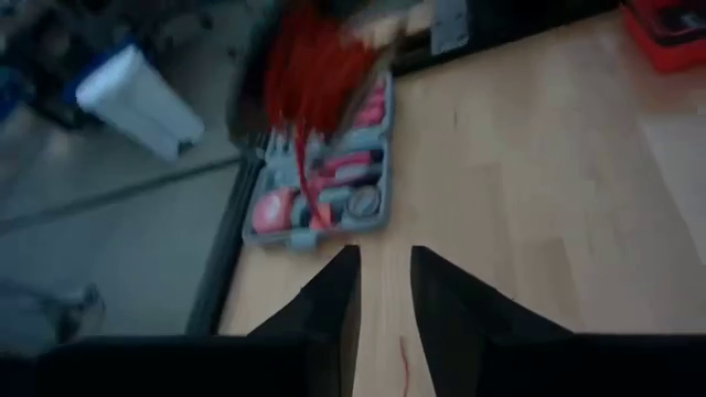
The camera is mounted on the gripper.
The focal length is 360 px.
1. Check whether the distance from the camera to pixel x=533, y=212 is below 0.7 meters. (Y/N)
Y
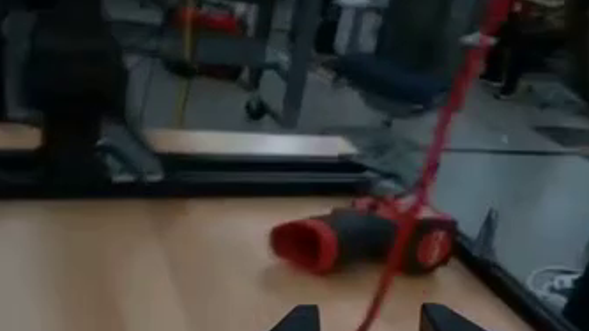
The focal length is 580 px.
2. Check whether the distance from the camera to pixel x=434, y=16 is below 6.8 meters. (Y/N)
Y
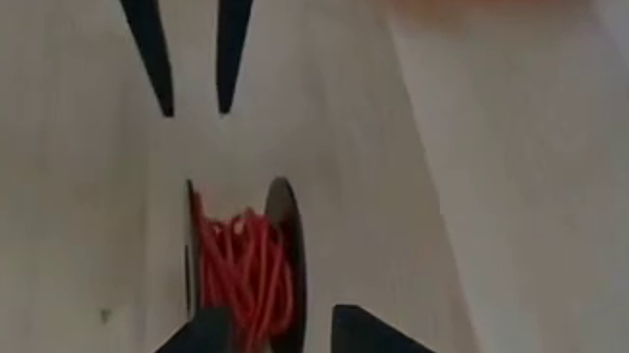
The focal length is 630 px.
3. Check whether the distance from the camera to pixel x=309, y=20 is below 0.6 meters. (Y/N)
Y
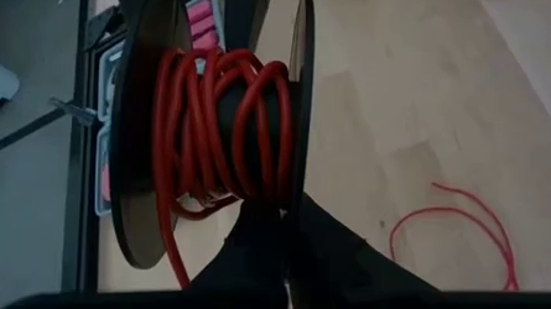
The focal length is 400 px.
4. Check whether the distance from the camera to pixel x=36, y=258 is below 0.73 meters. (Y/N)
N
